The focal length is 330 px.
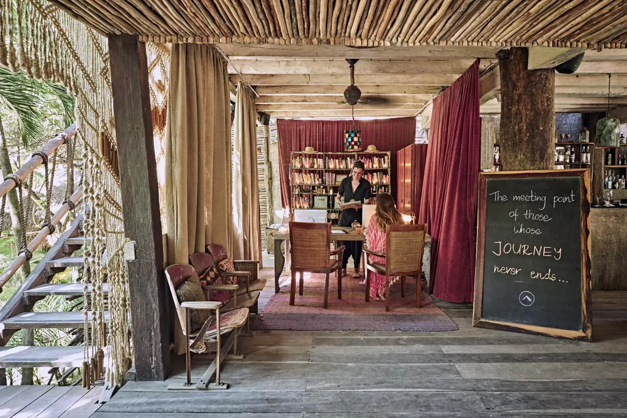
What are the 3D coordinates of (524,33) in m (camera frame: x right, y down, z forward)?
(1.32, -1.10, 2.08)

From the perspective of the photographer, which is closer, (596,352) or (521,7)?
(521,7)

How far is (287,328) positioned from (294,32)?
2.60 metres

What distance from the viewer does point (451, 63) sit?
4.52 metres

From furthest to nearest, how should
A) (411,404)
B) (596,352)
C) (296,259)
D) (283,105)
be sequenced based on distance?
(283,105) > (296,259) > (596,352) > (411,404)

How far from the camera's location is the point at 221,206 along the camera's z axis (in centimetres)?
360

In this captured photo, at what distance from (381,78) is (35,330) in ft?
18.5

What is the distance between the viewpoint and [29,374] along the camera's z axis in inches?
140

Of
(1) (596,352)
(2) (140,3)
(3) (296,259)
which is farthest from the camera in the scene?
(3) (296,259)

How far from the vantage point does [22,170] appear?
2.94 m

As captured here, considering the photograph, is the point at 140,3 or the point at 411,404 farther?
the point at 411,404

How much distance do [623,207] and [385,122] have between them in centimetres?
461

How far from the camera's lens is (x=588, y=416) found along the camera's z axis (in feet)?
6.55

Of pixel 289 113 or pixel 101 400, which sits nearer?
pixel 101 400

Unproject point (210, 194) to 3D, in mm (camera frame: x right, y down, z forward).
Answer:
(-1043, -152, 3393)

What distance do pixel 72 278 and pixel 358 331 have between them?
3796 millimetres

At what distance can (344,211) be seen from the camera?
18.4 ft

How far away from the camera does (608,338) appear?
119 inches

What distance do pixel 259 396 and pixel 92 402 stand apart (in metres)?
1.13

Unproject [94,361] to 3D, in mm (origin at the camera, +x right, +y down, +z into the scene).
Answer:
(-1511, 1054, 2305)

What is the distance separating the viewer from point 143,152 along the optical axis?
229cm

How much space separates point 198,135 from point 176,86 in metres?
0.47

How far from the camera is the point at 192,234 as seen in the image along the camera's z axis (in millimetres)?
3023
